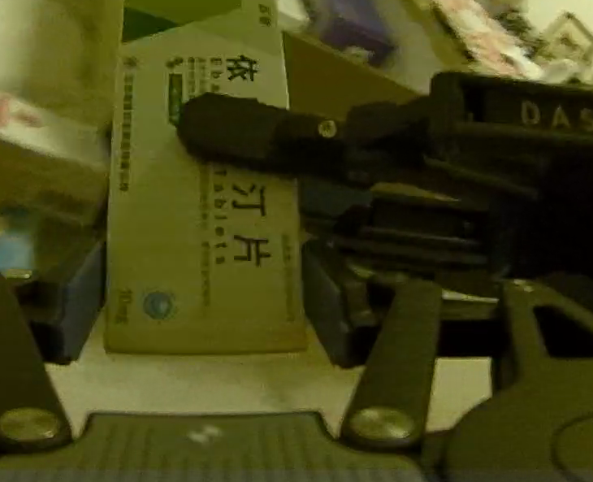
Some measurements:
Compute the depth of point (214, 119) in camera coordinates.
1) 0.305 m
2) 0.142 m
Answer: 2) 0.142 m
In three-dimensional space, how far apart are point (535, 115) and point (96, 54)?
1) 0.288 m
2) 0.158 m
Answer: 1) 0.288 m
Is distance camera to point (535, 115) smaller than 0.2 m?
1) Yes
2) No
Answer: 1) Yes
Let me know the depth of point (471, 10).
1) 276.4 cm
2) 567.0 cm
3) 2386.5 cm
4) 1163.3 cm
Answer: 1) 276.4 cm
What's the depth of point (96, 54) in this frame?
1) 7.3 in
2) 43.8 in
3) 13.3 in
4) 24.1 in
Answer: 3) 13.3 in
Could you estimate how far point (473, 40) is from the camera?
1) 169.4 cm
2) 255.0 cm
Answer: 2) 255.0 cm
